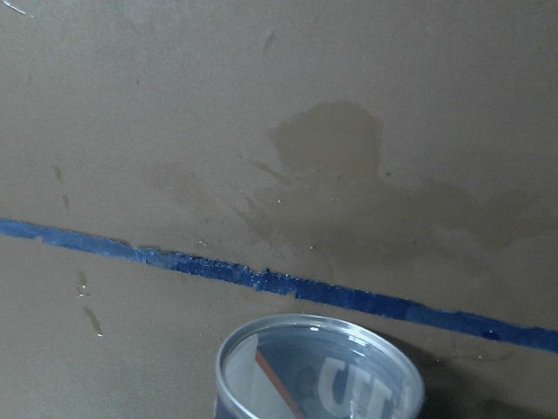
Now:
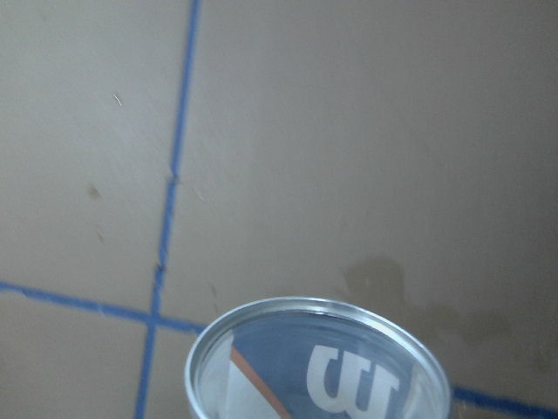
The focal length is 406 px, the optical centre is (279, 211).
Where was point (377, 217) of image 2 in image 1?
[349, 87]
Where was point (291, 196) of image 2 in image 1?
[200, 54]
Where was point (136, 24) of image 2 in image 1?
out of view
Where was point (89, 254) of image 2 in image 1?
out of view
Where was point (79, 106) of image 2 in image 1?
out of view
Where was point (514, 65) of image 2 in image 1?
out of view
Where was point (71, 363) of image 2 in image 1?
out of view
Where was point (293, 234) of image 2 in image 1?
[208, 121]
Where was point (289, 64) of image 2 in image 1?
out of view
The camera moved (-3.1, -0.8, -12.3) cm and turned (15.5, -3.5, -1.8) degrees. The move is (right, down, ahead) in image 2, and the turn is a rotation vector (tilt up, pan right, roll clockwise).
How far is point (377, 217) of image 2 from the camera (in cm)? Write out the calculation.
Same point in image 1: (349, 87)
Lens distortion: small
With the camera's turn undone = (349, 87) rotated by (-15.5, 3.5, 1.8) degrees = (373, 202)
Parallax in y = 202 - 217 = -15 px
Pixels from centre = 202 - 211 = -9 px
Depth = (focal length * move down - pixels from centre * move ahead) / parallax = (406 * (-0.8) - (-9) * (-12.3)) / (-15) = (-324.8 - 110.7) / (-15) = -435.5 / (-15) = 29.0 cm
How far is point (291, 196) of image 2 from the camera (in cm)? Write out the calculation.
Same point in image 1: (200, 54)
Lens distortion: small
With the camera's turn undone = (200, 54) rotated by (-15.5, 3.5, 1.8) degrees = (233, 170)
Parallax in x = 233 - 291 = -58 px
Pixels from centre = 233 - 279 = -46 px
Depth = (focal length * move right - pixels from centre * move ahead) / parallax = (406 * (-3.1) - (-46) * (-12.3)) / (-58) = (-1258.6 - 565.8) / (-58) = -1824.4 / (-58) = 31.5 cm
